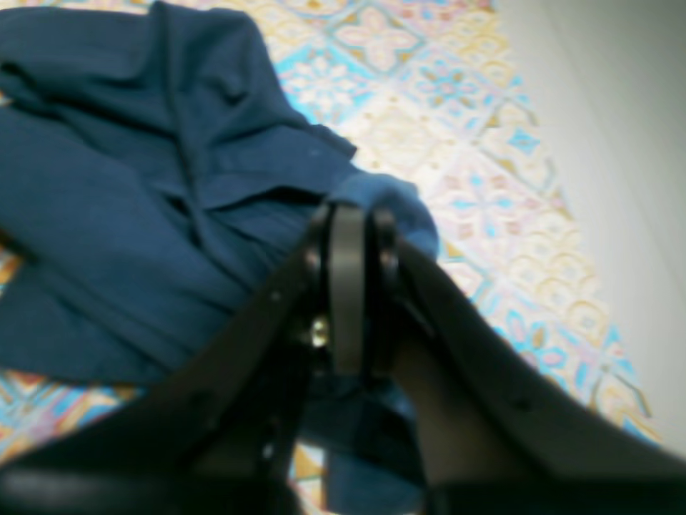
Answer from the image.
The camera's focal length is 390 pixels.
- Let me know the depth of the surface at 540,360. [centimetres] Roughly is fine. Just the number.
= 28
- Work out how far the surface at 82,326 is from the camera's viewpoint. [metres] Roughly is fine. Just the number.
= 0.20
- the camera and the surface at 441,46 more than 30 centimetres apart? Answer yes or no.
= Yes
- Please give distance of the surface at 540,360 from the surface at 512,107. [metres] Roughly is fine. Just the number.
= 0.25
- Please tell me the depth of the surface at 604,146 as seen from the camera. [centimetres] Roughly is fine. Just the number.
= 38
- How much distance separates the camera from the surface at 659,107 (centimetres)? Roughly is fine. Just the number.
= 42
